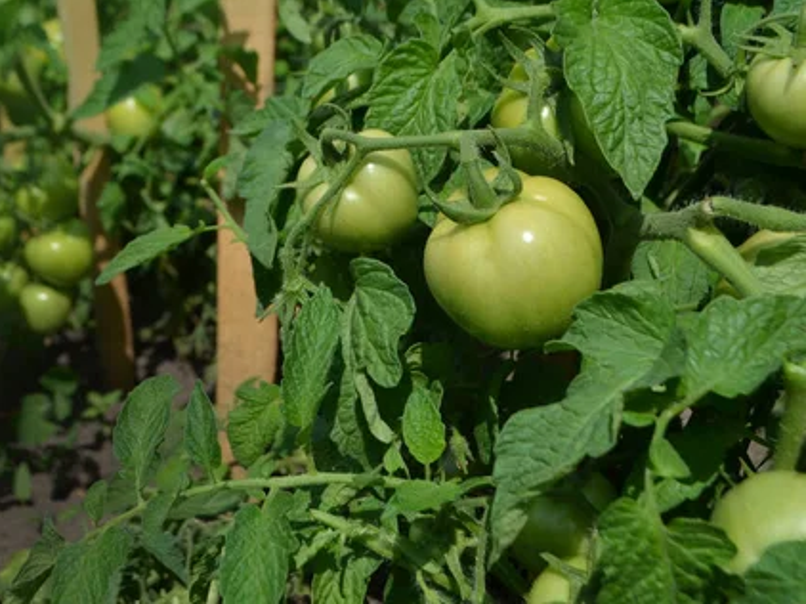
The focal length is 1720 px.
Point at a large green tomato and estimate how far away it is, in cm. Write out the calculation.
Position in the image: (516, 266)
Opposite edges: (442, 306), (594, 224)
Size in the image = sqrt((594 - 442)^2 + (306 - 224)^2) = 173 px
Actual size: about 7.2 cm
Distance from the camera = focal length * actual size / size in the image = 1720 * 7.2 / 173 = 71.6 cm
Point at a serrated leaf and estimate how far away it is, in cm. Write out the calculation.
Position in the image: (587, 404)
Opposite edges: (493, 557), (656, 291)
Size in the image = sqrt((656 - 493)^2 + (557 - 291)^2) = 312 px
Actual size: about 12.1 cm
Distance from the camera = focal length * actual size / size in the image = 1720 * 12.1 / 312 = 66.7 cm
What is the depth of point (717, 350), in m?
0.66
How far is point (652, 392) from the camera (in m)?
0.67
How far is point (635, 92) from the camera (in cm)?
72.0
